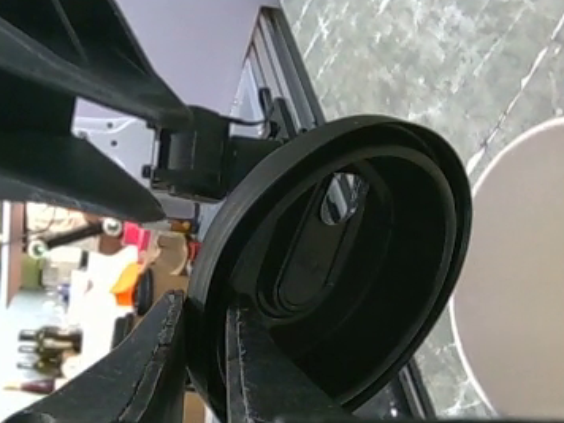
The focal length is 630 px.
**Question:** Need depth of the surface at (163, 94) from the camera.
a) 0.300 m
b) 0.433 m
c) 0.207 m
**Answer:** c)

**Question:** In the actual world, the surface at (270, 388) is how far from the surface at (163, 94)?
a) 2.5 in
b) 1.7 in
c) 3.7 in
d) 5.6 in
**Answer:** d)

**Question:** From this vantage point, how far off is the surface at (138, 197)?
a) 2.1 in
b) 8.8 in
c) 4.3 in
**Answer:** b)

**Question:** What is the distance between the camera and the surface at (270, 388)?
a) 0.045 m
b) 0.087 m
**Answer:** b)

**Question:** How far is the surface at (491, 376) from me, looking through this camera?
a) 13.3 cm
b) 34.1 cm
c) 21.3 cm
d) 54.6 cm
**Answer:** c)

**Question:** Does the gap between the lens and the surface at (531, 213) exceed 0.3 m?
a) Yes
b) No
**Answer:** b)

